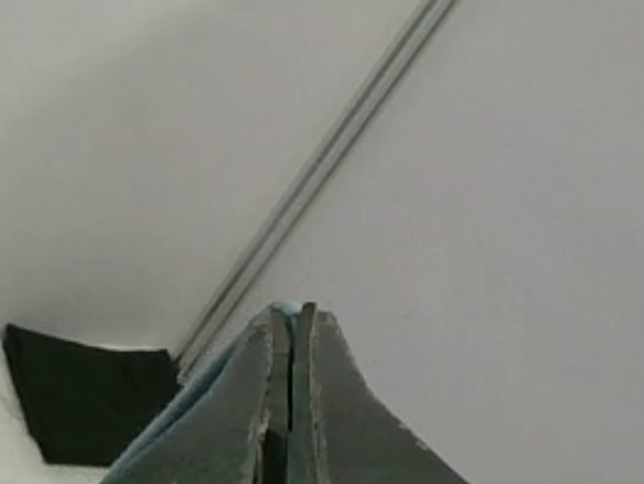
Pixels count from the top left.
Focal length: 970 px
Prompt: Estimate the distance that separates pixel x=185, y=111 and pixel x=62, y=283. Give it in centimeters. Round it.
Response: 25 centimeters

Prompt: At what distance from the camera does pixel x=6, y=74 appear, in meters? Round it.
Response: 0.88 meters

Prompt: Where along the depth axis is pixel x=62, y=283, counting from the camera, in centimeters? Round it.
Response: 111 centimeters

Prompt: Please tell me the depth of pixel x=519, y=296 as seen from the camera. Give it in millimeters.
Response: 1049 millimeters

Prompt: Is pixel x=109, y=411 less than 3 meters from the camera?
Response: yes

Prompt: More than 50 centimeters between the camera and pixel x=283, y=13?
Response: yes

